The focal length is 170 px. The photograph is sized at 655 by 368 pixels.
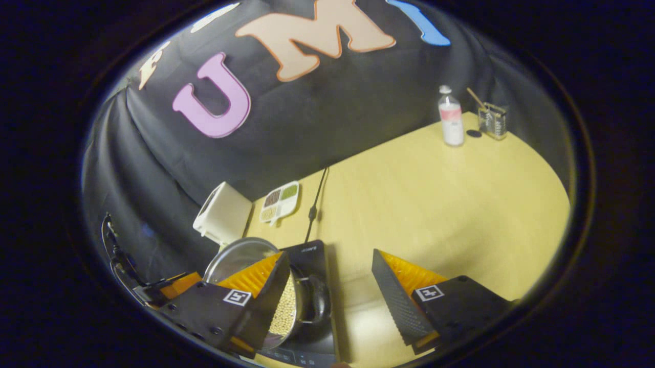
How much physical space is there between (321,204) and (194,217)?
59.0 cm

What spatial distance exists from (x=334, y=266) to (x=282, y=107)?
0.468 metres

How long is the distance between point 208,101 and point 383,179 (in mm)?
586

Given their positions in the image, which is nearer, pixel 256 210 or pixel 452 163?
pixel 452 163

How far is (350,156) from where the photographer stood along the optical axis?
56.0 centimetres

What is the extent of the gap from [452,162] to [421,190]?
0.138m

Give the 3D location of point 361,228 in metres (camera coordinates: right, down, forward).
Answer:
(0.070, 0.097, 0.335)

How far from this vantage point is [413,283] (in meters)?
0.080

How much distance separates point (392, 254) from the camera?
257 mm

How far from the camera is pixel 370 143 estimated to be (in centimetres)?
53.0

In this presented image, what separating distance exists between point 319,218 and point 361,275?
204 mm

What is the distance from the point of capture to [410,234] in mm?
268

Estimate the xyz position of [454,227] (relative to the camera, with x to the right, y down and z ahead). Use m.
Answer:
(0.227, 0.081, 0.225)

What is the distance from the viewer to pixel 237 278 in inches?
3.39

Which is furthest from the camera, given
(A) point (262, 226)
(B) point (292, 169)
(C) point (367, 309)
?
(B) point (292, 169)

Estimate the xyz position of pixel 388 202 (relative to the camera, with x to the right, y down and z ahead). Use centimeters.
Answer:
(13.5, 3.6, 35.1)

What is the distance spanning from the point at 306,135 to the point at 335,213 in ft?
0.915

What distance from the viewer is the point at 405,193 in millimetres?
343

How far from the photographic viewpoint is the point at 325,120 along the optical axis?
17.55 inches

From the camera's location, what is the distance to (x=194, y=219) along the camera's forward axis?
54.3 centimetres

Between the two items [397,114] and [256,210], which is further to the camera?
[256,210]

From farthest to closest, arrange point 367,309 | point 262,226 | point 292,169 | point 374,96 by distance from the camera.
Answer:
point 292,169 > point 262,226 > point 374,96 > point 367,309

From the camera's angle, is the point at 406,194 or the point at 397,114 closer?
the point at 406,194
